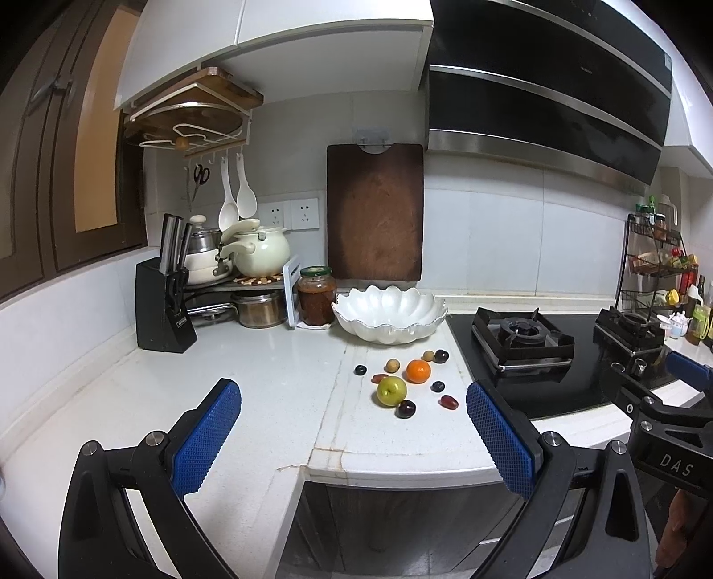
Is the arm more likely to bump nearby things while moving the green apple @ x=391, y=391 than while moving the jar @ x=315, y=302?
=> No.
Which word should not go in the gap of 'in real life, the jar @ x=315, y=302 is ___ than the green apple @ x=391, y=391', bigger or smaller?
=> Smaller.
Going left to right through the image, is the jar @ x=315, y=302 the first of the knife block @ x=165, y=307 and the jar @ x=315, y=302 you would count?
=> No.
